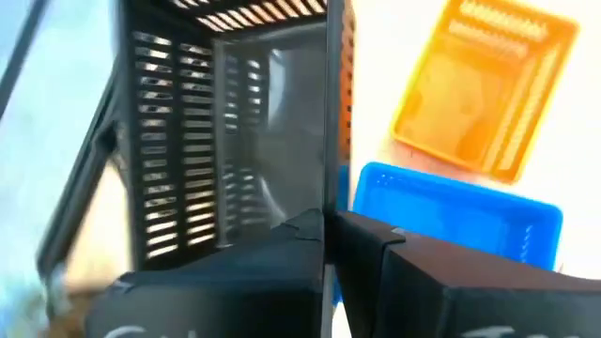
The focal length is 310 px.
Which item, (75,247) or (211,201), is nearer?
(211,201)

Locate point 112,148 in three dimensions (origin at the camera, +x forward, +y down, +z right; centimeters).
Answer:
(34.6, -2.7, -21.9)

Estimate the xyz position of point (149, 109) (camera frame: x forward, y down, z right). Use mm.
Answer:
(170, -35, -86)

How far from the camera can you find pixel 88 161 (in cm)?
34.5

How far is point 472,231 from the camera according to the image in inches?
11.36

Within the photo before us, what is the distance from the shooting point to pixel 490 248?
0.285 metres

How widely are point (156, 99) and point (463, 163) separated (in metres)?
0.255

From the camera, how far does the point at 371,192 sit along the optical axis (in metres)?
0.301

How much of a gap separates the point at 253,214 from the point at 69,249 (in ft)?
0.885

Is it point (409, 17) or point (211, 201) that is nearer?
point (211, 201)

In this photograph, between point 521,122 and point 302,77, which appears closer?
point 302,77

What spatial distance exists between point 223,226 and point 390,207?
6.62 inches

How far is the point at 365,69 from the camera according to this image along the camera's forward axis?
322 mm

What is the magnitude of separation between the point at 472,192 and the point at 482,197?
0.049ft

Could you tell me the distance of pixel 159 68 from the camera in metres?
0.173

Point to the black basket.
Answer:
[326,178]

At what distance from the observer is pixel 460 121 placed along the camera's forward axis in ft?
0.999

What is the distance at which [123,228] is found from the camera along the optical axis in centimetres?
33.2
